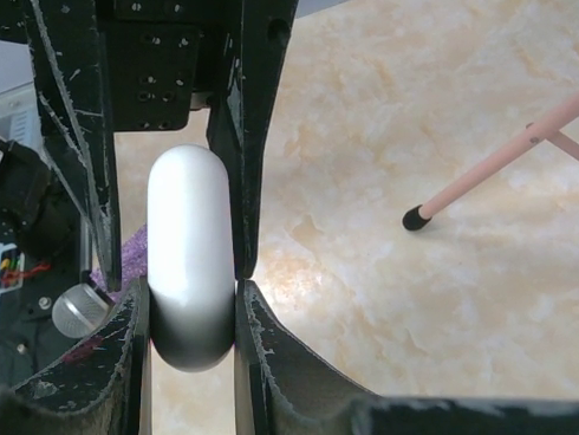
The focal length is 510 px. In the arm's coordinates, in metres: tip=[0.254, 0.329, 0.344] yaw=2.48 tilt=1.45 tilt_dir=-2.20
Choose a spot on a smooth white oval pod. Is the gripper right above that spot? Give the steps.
Smooth white oval pod: at (190, 258)
Spot straight below the gripper: (200, 291)
Error right in the image ~ 0.002 m
Error up in the image ~ 0.000 m
Image right, in the arm's axes = (cos(yaw), sin(yaw)) = (cos(2.48), sin(2.48)) = (-0.789, 0.614)
Image up, in the arm's axes = (-sin(yaw), cos(yaw)) = (-0.614, -0.789)
Move = error right * image right + error up * image up = 0.002 * (-0.789, 0.614) + 0.000 * (-0.614, -0.789) = (-0.002, 0.001) m
New position = tip + move = (0.254, 0.329) + (-0.002, 0.001) = (0.252, 0.330) m
Length of the move = sqrt((-0.002)**2 + 0.001**2) = 0.002 m
Lined up (within 0.02 m)? 0.002 < 0.02, so yes
